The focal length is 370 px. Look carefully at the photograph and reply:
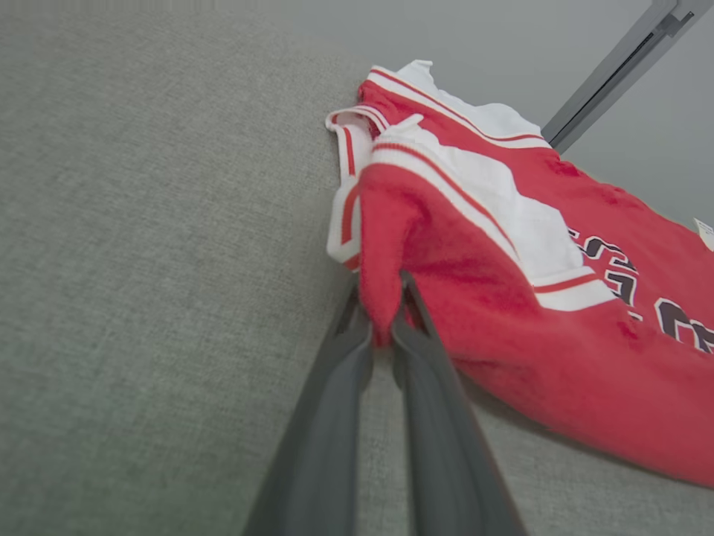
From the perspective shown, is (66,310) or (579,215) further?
(579,215)

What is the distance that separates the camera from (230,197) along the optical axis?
16.0 centimetres

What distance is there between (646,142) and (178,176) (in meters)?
0.739

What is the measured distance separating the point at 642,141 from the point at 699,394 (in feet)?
1.923

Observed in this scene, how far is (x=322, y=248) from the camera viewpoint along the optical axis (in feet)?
0.526

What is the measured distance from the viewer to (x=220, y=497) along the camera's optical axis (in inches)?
4.04

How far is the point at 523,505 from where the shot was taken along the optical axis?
0.413 ft

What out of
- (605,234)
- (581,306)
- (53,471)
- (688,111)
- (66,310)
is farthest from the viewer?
(688,111)

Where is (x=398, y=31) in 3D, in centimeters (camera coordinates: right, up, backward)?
(6.3, 36.4, -54.2)

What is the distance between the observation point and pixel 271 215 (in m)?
0.162

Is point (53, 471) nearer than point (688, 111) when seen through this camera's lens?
Yes

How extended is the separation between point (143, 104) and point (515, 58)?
55.5 cm

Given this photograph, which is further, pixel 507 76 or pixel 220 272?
pixel 507 76

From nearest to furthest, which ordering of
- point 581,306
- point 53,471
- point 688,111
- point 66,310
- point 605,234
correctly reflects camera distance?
point 53,471 < point 66,310 < point 581,306 < point 605,234 < point 688,111

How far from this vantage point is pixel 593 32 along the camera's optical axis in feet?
1.571

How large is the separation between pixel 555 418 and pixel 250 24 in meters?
0.310

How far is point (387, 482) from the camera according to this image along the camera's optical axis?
11.7 centimetres

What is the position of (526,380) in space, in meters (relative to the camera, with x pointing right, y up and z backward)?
(0.065, -0.043, -0.136)

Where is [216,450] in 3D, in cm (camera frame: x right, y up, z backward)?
(-4.0, -5.2, -10.8)

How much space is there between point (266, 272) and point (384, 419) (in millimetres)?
70

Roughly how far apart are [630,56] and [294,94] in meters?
0.572

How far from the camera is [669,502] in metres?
0.146

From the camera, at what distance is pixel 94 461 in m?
0.099
